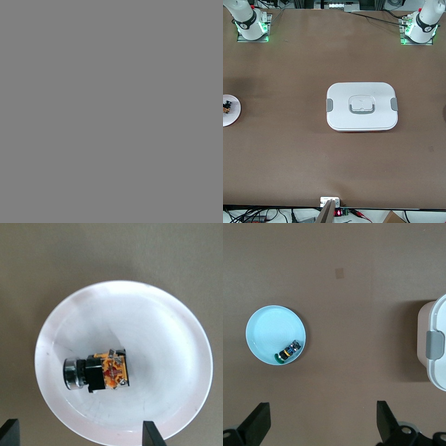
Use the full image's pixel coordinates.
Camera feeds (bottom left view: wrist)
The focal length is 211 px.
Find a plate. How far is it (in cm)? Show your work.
Pixel: (166, 327)
Edge pixels: (39, 388), (207, 339)
Apparent size = √((207 - 39)² + (388 - 339)²) = 175 px
Real size ≈ 18.3 cm
Depth = focal length · real size / apparent size = 211 · 18.3 / 175 = 22.1 cm
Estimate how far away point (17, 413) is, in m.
0.28
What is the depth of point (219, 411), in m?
0.23
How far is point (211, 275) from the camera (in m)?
0.20
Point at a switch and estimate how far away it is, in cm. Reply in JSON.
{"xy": [96, 371], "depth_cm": 21.1}
